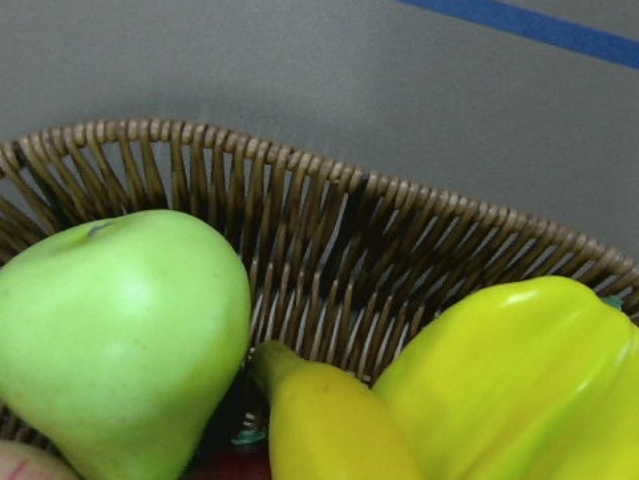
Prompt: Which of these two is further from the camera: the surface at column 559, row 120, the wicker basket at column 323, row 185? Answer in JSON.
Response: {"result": "surface at column 559, row 120"}

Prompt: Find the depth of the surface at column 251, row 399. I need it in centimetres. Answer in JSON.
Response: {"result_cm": 20.3}

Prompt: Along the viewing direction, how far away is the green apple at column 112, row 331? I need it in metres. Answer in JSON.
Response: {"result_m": 0.150}

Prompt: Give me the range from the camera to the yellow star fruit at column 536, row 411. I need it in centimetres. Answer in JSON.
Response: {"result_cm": 15.3}

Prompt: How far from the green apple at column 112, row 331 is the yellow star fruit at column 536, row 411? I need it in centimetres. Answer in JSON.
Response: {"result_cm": 10.7}

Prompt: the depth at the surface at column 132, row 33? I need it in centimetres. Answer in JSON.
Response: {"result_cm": 22.4}

